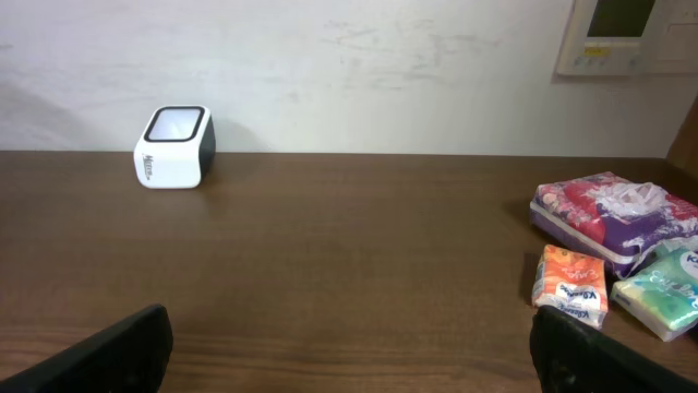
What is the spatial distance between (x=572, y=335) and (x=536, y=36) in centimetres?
60.4

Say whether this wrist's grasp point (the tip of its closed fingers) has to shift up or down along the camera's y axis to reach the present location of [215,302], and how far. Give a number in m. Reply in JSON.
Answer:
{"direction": "down", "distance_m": 0.066}

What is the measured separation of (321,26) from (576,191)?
42.0 cm

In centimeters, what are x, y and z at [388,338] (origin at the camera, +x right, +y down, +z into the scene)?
(3.6, 12.2, 29.9)

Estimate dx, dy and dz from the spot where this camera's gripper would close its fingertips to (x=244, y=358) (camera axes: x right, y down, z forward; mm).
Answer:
(-80, 95, 186)

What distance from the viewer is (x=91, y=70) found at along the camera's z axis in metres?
0.571

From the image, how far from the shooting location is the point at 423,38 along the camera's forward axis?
21.69 inches

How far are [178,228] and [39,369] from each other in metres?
0.400

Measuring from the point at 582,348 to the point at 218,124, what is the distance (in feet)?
2.052

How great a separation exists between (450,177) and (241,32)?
0.399 meters

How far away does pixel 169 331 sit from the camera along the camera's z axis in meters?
0.096

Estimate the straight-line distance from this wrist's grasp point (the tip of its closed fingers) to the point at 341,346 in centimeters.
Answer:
21.7

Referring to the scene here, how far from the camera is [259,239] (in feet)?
1.369

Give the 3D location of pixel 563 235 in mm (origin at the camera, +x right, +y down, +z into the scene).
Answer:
(246, 45, 397)

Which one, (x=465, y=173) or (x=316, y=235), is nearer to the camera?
(x=316, y=235)

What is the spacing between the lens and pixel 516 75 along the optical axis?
57.9 centimetres

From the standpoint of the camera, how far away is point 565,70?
0.575 m

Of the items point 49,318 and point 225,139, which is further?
point 225,139

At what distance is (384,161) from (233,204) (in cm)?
26.5

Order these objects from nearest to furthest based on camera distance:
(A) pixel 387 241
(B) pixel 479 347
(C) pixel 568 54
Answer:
(B) pixel 479 347
(A) pixel 387 241
(C) pixel 568 54

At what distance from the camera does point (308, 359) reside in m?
0.280

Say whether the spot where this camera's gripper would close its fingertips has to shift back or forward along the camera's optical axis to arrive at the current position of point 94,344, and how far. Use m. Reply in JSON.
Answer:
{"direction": "back", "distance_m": 0.024}

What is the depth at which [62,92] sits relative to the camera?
1.926 feet

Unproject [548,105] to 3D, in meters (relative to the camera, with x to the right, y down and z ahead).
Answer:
(0.347, -0.154, 0.603)

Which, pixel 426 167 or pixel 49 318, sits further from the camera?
pixel 426 167

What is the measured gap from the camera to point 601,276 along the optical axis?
1.073 ft

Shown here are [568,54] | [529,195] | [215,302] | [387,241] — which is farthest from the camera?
[568,54]
